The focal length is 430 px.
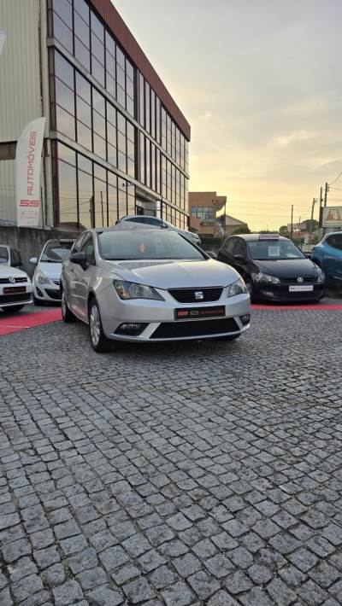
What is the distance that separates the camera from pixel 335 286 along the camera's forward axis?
1074 cm

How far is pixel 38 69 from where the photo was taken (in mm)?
18875

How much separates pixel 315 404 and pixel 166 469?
151 centimetres

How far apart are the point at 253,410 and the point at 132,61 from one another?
31.1m

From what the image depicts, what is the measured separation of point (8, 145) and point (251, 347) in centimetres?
1914

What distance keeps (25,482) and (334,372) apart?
303 centimetres

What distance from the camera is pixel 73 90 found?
2106 centimetres

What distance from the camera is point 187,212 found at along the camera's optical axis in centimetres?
4903

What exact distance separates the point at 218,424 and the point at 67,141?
1987 centimetres

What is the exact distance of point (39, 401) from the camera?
11.4ft

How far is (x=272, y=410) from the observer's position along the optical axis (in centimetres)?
322

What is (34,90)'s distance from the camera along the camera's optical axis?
62.3 ft

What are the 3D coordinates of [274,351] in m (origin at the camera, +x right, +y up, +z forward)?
(1.22, -0.57, 5.09)

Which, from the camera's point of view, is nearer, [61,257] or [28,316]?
[28,316]

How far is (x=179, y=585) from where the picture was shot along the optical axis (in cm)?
159

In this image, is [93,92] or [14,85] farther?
[93,92]

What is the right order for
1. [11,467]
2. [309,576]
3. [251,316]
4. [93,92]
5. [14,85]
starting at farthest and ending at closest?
[93,92] > [14,85] > [251,316] > [11,467] > [309,576]

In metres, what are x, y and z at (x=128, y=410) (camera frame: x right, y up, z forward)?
(-0.32, -0.81, 3.26)

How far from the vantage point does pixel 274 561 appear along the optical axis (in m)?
1.71

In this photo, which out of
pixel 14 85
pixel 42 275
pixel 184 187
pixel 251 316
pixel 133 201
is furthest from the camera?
pixel 184 187

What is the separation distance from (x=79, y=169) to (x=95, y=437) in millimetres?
20919

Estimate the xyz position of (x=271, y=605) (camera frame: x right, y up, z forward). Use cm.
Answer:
(35, -106, 151)

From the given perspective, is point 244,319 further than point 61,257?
No
